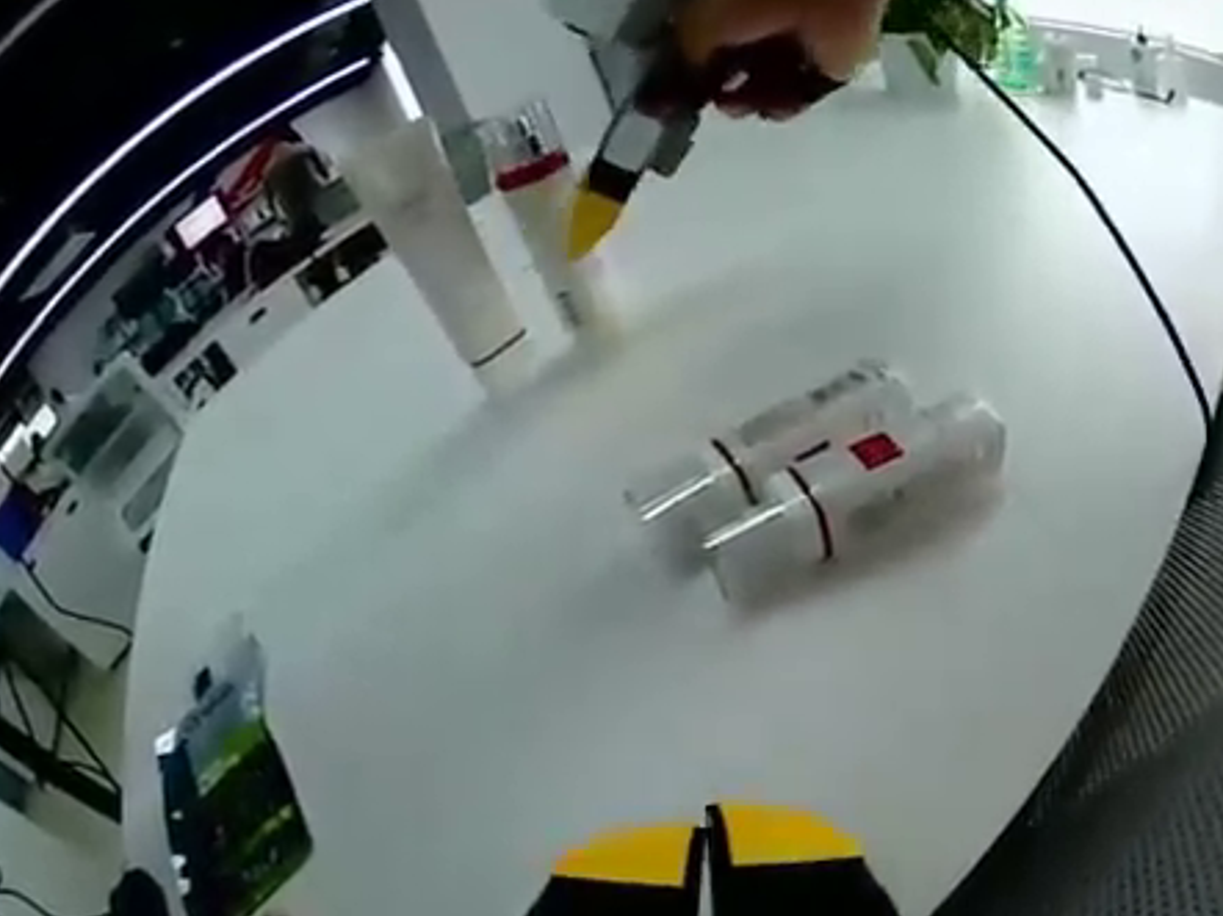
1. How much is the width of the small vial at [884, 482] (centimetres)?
3.4 centimetres
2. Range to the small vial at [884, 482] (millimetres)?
189 millimetres
